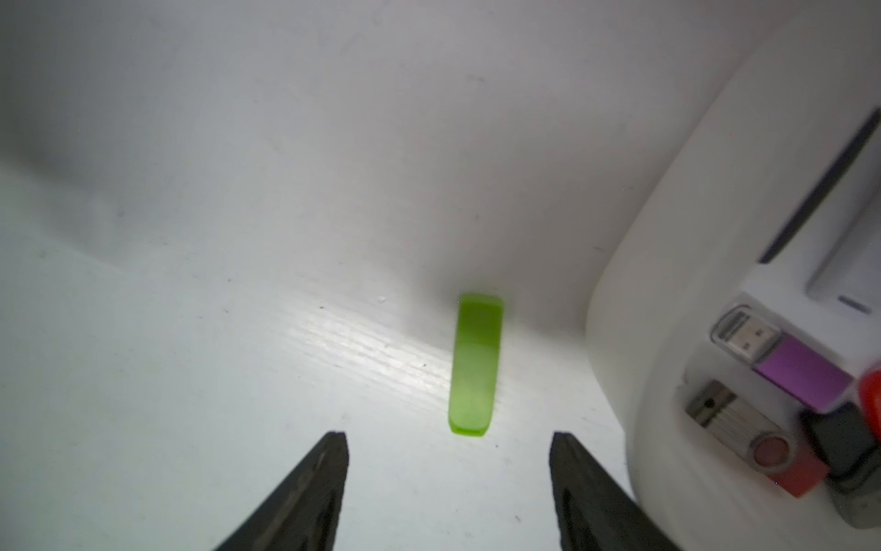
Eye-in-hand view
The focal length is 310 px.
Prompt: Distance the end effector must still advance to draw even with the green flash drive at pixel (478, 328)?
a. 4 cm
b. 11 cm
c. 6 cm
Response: a.

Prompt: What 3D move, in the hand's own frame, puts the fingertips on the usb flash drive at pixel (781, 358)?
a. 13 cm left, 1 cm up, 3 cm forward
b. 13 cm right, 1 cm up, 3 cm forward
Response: b.

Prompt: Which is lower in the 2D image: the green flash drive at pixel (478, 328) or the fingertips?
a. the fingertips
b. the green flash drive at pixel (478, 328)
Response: a.

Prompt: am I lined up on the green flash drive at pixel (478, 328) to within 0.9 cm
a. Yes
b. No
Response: b.

